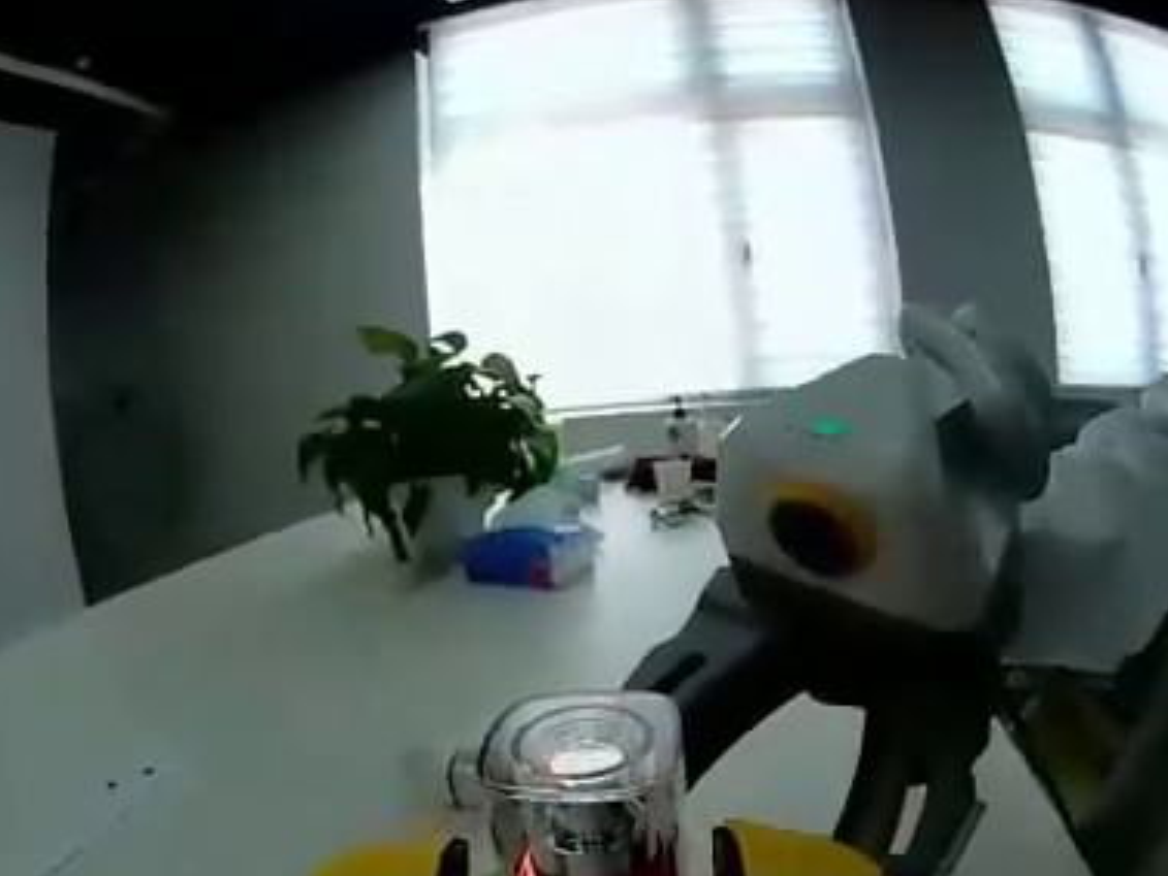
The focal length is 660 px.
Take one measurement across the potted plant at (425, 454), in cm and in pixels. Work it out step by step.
Actual size ≈ 29.3 cm
Edge pixels: (385, 530), (478, 359)
Apparent size = sqrt((478 - 385)^2 + (530 - 359)^2) = 195 px
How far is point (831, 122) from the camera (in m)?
2.050
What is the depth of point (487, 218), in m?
2.391
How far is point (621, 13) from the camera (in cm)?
207.9
